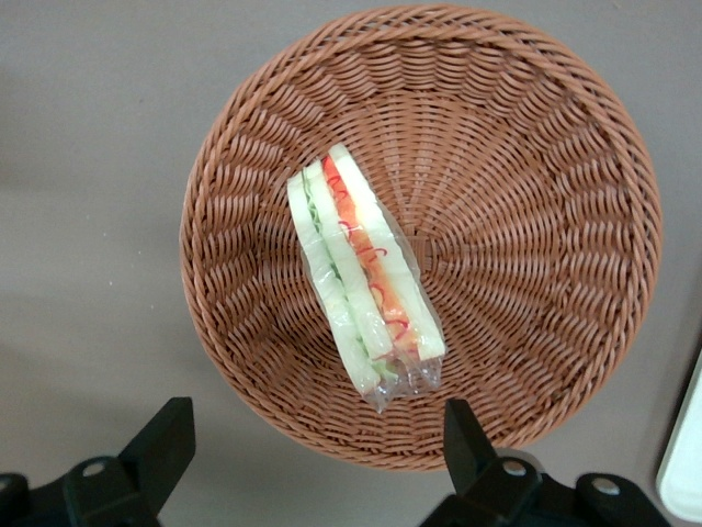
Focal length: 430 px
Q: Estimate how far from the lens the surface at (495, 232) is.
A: Approximately 29.3 centimeters.
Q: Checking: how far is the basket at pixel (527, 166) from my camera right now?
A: Approximately 28.4 centimeters.
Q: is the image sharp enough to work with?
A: Yes, it's reasonably sharp and evenly lit, with soft shadows.
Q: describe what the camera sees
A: A top-down view of a plastic-wrapped sandwich in a round brown wicker basket on a grey surface, with black gripper fingers at the bottom and part of a white object at the right edge.
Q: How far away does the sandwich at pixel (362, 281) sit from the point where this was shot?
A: Approximately 21.6 centimeters.
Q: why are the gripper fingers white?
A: They're not, they're black.
